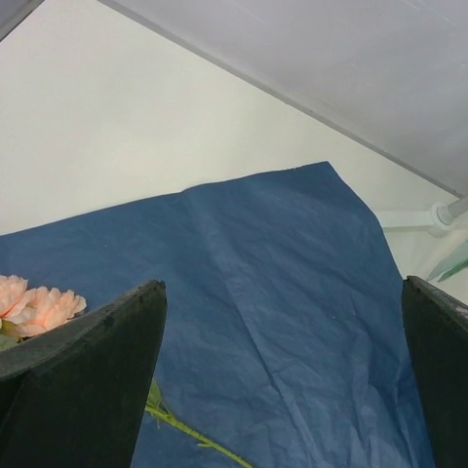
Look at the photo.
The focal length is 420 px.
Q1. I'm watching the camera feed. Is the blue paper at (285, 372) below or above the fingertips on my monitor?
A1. below

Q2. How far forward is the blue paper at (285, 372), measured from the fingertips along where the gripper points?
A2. 11 centimeters

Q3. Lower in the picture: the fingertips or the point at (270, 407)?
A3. the point at (270, 407)

